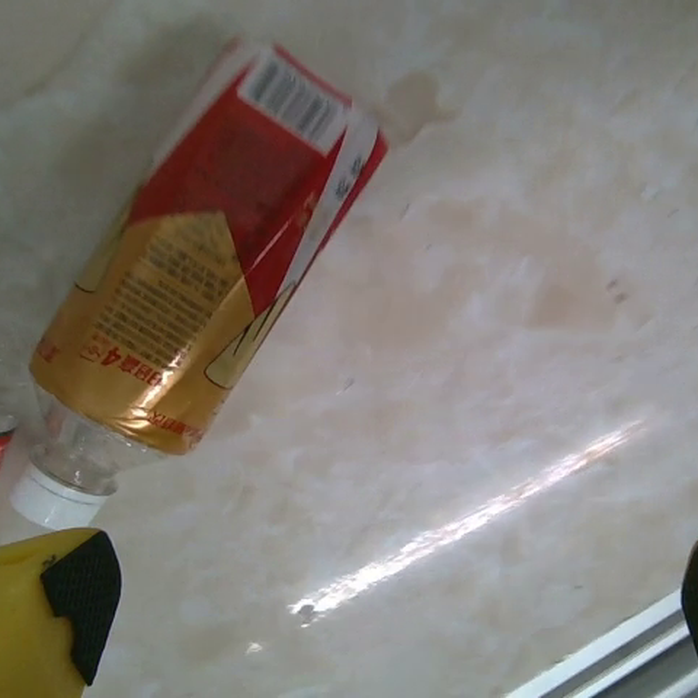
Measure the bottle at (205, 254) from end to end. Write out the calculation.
Physical span ≈ 17.7 cm
Edges: (33, 519), (319, 79)
Apparent span = √((319 - 33)² + (519 - 79)²) = 525 px
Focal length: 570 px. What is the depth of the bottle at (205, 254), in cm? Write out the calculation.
Distance = focal length · physical span / apparent span = 570 · 17.7 / 525 = 19.2 cm
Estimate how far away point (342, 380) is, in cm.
25.9
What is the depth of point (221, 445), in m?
0.249
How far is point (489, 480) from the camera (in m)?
0.275
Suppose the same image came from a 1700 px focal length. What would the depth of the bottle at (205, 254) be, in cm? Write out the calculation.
Distance = focal length · physical span / apparent span = 1700 · 17.7 / 525 = 57.3 cm
